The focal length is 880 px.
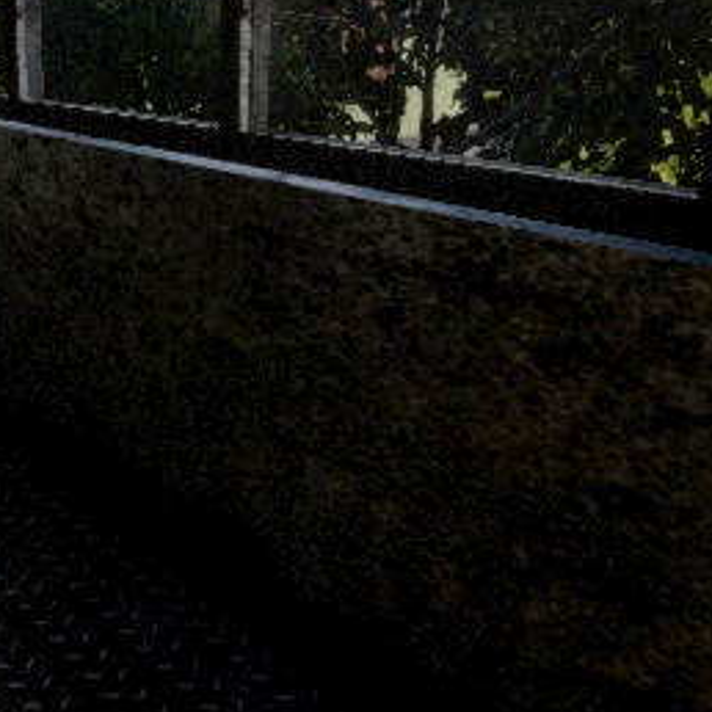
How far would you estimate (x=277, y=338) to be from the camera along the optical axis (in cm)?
166

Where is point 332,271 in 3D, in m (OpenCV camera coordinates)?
(-0.05, -0.15, 1.52)

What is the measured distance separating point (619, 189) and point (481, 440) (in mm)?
414

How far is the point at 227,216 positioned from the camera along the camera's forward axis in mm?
1672

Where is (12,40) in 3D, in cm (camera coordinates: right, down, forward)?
(-93, -86, 221)

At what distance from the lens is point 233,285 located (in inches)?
67.2

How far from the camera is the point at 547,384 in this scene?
1.30m

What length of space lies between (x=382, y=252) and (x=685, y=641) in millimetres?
663

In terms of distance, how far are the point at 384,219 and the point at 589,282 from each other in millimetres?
341

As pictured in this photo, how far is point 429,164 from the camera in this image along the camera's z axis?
143 centimetres

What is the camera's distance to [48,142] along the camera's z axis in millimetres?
2062

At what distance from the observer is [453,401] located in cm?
142

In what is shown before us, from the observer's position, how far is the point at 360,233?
1.46 m

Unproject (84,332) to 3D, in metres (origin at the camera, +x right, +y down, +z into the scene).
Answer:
(-0.69, -0.06, 2.14)

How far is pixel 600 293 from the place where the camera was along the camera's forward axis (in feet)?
4.00
